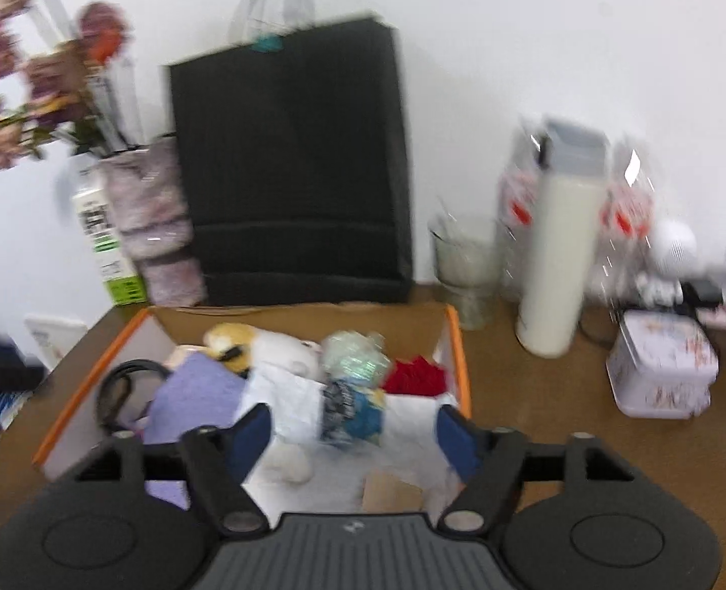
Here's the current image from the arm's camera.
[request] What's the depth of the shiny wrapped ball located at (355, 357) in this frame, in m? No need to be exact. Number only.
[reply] 0.30
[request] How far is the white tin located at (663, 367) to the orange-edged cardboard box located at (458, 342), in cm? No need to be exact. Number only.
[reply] 19
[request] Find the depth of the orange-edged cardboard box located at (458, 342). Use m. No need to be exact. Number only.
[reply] 0.28
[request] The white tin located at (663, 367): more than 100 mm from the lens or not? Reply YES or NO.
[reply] YES
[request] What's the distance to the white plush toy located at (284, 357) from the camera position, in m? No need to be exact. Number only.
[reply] 0.32
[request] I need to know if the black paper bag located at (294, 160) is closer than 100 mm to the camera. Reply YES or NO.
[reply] NO
